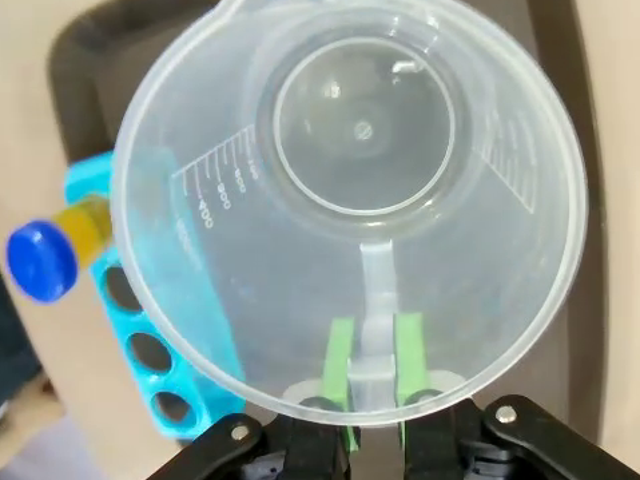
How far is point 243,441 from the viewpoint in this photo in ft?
0.325

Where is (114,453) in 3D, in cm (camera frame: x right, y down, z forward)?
(-18.2, 19.1, 37.6)

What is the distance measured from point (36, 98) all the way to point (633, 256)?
1.315 feet

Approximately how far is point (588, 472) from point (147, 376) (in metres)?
0.234

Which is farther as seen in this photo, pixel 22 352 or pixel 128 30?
pixel 22 352

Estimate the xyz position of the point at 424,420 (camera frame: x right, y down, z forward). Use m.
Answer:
(0.023, 0.040, 0.100)

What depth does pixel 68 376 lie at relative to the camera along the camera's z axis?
35.3 cm

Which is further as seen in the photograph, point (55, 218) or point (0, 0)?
point (0, 0)

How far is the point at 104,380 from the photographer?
346 millimetres

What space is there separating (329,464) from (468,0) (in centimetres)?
22.8

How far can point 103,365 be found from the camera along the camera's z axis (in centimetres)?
34.1

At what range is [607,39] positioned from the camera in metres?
0.220

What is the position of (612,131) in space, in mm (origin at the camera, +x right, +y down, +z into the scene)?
(166, -60, 236)

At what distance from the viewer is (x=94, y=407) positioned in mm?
359

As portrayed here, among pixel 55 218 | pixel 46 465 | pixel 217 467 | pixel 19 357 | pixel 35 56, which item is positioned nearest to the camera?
pixel 217 467

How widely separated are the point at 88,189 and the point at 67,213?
0.032m

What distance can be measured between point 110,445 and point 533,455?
1.281ft

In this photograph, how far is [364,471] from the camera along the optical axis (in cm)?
33.1

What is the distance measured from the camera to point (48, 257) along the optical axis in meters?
0.175

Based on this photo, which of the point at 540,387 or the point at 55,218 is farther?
the point at 540,387

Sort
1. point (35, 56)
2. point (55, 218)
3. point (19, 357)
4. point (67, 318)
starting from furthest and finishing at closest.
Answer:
point (19, 357), point (67, 318), point (35, 56), point (55, 218)

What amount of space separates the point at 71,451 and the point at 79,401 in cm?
181.8

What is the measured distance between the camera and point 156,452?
364 mm
